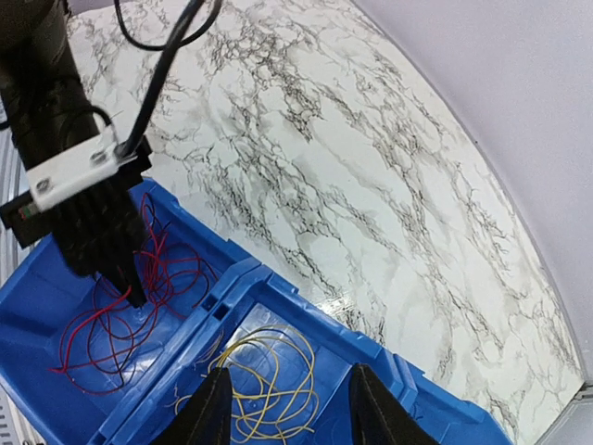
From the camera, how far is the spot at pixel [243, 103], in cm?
Roughly 45.8 cm.
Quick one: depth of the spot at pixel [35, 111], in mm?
About 137 mm from the camera.
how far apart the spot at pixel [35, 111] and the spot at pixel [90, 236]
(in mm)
About 83 mm, straight-line.
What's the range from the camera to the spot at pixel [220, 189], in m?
Close to 0.387 m.
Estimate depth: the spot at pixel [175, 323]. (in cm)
Roughly 30.5 cm.
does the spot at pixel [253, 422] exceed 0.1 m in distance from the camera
Yes.
